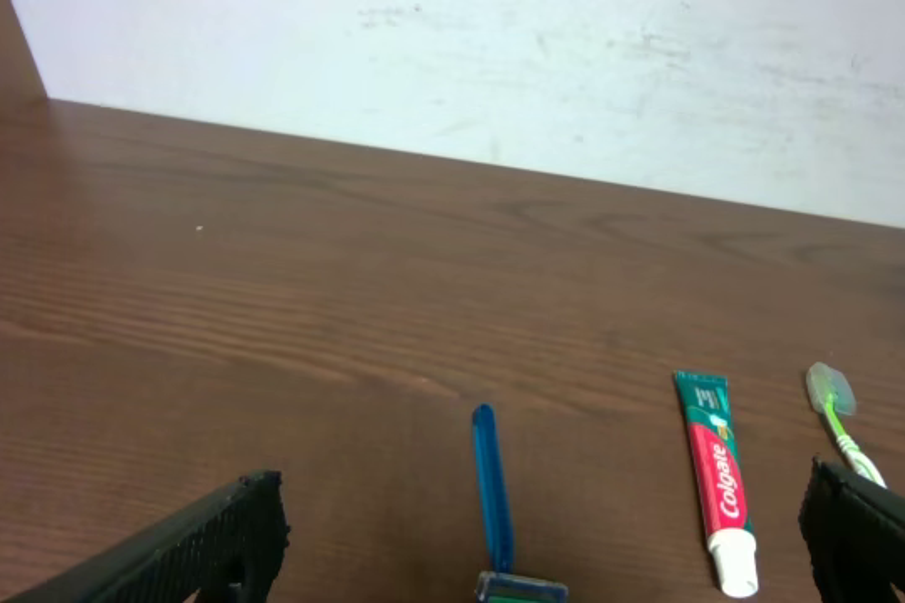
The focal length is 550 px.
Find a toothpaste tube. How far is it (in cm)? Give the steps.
Pixel: (718, 479)
Opposite edges: (698, 488), (740, 479)
Size in the image = √((740 - 698)² + (488 - 479)²) = 43 px
Actual size ≈ 2.3 cm
Depth = focal length × actual size / size in the image = 550 × 2.3 / 43 = 29.4 cm
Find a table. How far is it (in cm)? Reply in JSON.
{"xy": [329, 302], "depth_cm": 37.5}
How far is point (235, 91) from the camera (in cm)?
56.3
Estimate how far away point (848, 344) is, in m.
0.42
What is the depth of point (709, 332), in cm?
40.7
